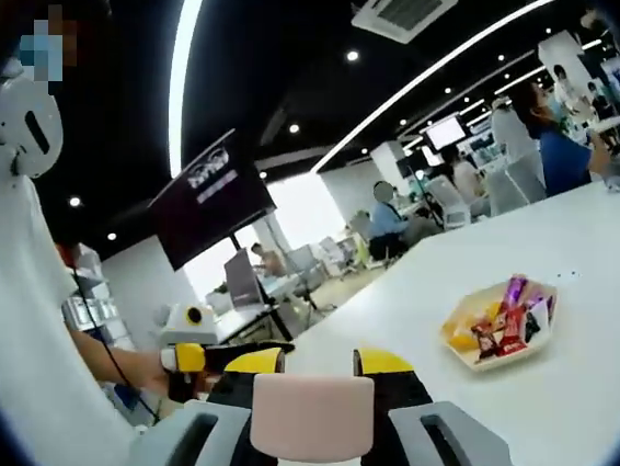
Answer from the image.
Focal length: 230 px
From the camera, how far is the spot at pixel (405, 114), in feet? 15.7 feet
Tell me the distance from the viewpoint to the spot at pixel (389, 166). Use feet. 18.2 feet
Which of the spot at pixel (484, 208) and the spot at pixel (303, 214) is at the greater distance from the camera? the spot at pixel (303, 214)
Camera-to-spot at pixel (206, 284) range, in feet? 13.6 feet
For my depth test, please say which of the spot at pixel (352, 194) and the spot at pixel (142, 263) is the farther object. the spot at pixel (352, 194)
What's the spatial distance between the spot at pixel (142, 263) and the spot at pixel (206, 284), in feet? 4.6 feet
